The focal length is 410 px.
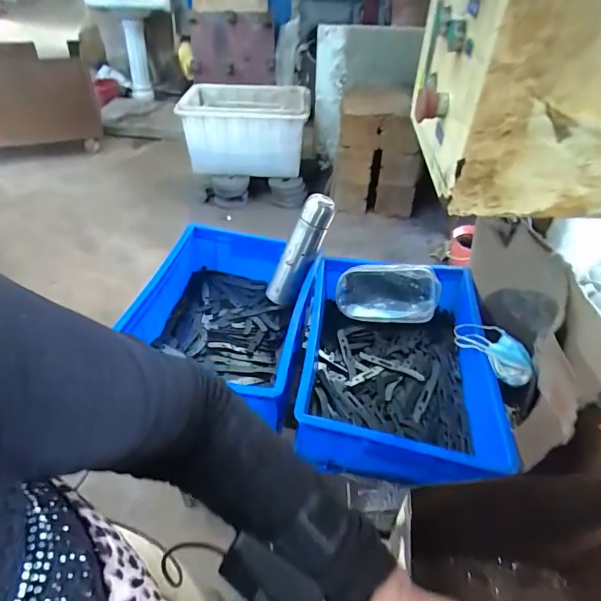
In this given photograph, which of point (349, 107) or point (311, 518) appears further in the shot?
point (349, 107)

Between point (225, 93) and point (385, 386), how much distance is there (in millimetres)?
1939

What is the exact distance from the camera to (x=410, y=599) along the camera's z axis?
11.61 inches

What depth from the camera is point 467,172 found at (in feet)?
1.437

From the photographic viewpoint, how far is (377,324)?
82.1 centimetres

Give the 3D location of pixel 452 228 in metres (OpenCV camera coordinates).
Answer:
(0.739, -0.348, 1.980)

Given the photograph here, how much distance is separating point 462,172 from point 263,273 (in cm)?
55.7

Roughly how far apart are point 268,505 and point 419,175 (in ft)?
6.851

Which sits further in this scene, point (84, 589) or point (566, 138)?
point (566, 138)

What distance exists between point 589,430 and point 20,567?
51.7 cm

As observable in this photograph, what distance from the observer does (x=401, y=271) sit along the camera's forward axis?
79.6 cm

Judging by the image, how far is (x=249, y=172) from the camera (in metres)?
2.270

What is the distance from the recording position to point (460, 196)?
456 millimetres

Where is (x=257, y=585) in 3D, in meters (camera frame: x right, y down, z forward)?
(-0.028, 0.185, 0.265)

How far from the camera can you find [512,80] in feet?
1.214

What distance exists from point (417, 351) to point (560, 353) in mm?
320

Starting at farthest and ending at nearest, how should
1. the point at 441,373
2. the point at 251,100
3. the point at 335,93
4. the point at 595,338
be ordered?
the point at 335,93 > the point at 251,100 > the point at 441,373 > the point at 595,338

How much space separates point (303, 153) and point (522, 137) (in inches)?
83.97

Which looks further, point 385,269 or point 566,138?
point 385,269

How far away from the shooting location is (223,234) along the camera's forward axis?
0.889 m

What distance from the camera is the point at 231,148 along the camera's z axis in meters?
2.171

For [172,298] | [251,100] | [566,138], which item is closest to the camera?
[566,138]

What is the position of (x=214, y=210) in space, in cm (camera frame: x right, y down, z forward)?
(-49.0, -51.4, 232.7)
